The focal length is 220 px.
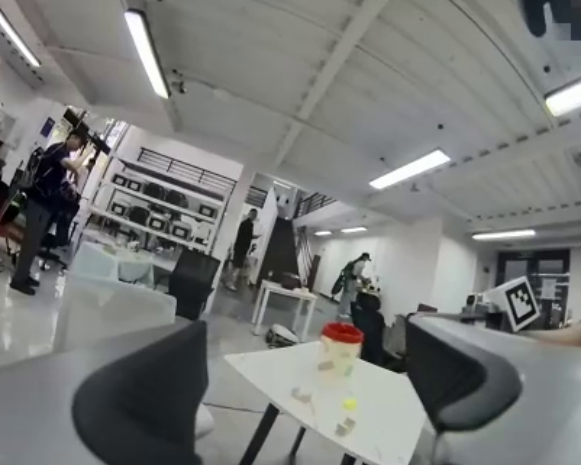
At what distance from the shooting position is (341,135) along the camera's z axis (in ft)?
8.508

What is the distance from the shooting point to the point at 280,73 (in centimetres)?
185.4

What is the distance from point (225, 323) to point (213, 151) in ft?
9.435

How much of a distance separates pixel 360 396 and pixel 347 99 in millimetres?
2386

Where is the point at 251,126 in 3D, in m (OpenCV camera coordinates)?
(-0.607, -1.575, 3.014)

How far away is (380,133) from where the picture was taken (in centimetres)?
229.9

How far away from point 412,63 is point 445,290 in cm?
399.9

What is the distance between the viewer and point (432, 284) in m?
3.526

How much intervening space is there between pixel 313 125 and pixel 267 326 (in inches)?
125.86

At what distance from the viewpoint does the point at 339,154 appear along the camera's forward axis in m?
3.054

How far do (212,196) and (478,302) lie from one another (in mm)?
3426

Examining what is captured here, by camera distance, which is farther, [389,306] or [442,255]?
[389,306]

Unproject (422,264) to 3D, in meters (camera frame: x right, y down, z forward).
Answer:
(2.627, 0.681, 3.890)

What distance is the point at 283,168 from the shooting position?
3.883 metres

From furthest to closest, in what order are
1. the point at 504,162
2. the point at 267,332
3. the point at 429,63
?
the point at 267,332 → the point at 504,162 → the point at 429,63

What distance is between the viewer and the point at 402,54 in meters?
1.236

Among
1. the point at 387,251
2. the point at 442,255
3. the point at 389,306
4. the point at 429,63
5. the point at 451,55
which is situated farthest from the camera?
the point at 387,251

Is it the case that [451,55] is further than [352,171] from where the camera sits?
No

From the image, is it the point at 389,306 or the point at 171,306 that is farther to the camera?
the point at 389,306

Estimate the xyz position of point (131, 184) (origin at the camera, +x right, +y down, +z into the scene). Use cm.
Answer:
(-248.2, -69.5, 294.4)

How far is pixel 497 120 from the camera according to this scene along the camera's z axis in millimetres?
1377

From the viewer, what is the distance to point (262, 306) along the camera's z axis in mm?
3130

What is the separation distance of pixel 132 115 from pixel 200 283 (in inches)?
133.71
